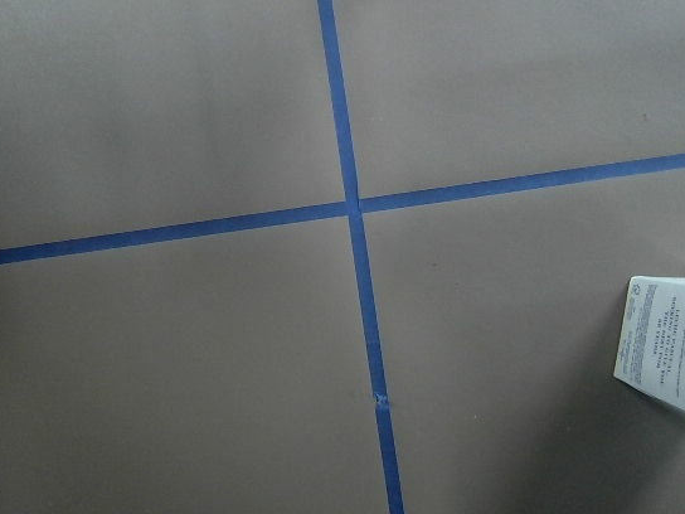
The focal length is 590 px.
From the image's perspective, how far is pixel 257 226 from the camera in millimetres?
400

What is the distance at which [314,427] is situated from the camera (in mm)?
403

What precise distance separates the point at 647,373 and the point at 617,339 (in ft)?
0.143

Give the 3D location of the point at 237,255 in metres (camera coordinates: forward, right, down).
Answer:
(0.400, -0.072, -0.001)

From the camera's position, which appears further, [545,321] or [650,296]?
[545,321]

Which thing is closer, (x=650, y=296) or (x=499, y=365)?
(x=650, y=296)

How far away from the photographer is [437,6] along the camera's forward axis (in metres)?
0.392

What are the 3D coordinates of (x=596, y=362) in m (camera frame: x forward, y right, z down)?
(0.397, 0.173, 0.072)

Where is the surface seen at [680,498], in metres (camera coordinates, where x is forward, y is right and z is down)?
(0.399, 0.232, 0.165)

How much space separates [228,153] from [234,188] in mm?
24

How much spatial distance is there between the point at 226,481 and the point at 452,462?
0.510 feet

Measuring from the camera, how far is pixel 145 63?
0.398 m

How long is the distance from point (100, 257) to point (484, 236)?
0.262m

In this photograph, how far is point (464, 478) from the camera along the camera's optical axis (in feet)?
1.318

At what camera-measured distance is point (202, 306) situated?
1.318 ft

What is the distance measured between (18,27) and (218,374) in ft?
0.897

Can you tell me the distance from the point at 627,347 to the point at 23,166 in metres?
0.423

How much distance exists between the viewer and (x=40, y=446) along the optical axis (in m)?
0.407

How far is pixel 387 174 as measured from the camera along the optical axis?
397 millimetres

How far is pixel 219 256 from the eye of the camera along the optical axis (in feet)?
1.314
